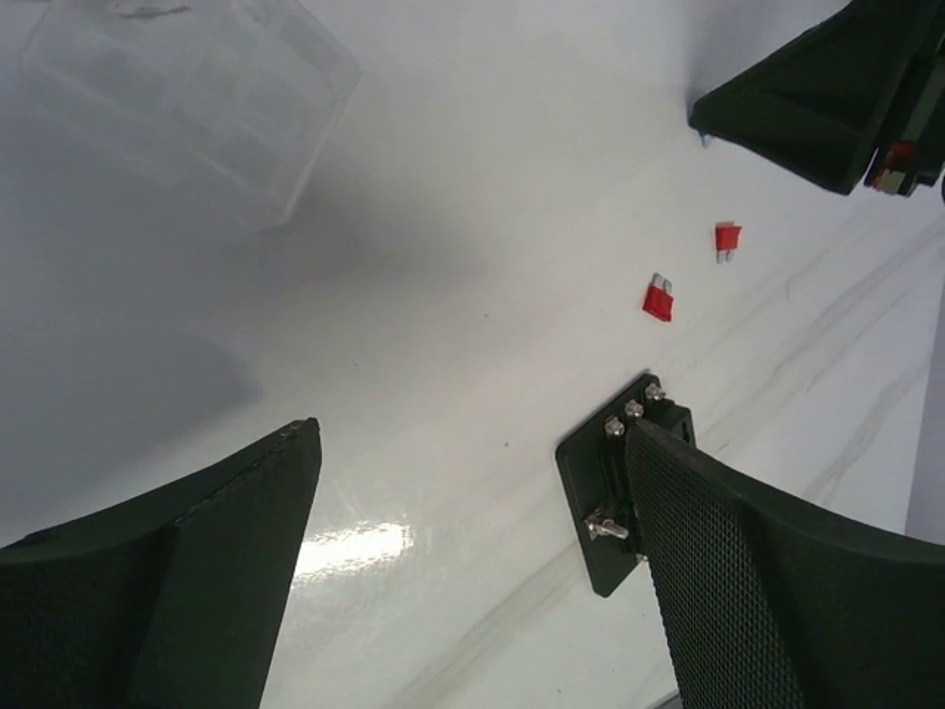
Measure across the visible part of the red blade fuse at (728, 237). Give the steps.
True span ~ 2.0 cm
Edge pixels: (728, 223), (728, 260)
Span in the image = 260 - 223 = 37 px
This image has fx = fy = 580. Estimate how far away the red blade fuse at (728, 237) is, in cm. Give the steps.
Distance from the camera = focal length * true span / span in the image = 580 * 2.0 / 37 = 31.4 cm
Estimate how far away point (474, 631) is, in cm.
22.6
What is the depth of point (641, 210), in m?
0.26
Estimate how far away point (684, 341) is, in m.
0.29
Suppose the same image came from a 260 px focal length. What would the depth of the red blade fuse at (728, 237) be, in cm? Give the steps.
Distance from the camera = focal length * true span / span in the image = 260 * 2.0 / 37 = 14.1 cm
